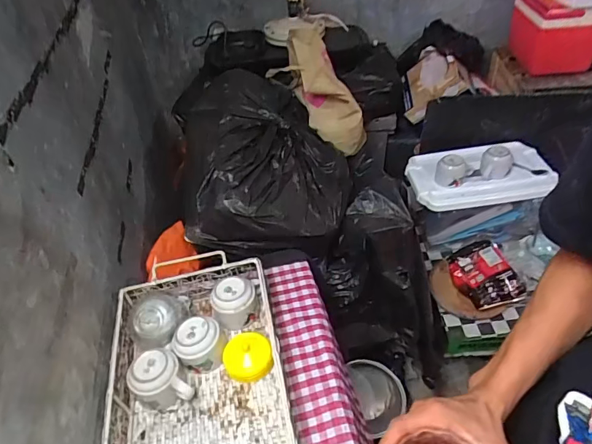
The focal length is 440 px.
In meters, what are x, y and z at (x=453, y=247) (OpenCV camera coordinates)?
(0.468, 0.076, 1.308)

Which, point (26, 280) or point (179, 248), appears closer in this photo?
point (26, 280)

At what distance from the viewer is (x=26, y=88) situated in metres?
0.625

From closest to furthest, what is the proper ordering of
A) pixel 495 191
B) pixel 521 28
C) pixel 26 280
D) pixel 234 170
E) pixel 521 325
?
pixel 521 325 < pixel 26 280 < pixel 234 170 < pixel 495 191 < pixel 521 28

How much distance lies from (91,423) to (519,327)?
22.54 inches

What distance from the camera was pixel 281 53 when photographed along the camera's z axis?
1321 mm

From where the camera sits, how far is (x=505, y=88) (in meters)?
1.509

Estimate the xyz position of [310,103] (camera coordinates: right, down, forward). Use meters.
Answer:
(0.036, -0.294, 1.088)

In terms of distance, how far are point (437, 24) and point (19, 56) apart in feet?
4.313

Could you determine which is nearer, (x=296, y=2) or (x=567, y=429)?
(x=567, y=429)

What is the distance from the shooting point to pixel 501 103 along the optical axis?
1.215 m

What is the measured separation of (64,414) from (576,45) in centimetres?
157.4

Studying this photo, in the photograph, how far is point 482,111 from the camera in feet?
4.076

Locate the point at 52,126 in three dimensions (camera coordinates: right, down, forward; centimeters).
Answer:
(-38.4, -15.1, 69.3)

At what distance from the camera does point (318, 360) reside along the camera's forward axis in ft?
2.362

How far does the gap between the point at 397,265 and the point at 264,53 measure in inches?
29.57

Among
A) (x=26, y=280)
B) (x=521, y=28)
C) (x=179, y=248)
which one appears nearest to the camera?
(x=26, y=280)

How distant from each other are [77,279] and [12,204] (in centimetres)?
18.0

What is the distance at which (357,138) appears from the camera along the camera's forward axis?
3.651 feet

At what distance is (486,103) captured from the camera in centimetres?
121.8

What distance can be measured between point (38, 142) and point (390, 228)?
0.661 m

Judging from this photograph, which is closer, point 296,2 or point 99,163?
point 99,163

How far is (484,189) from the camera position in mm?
1210
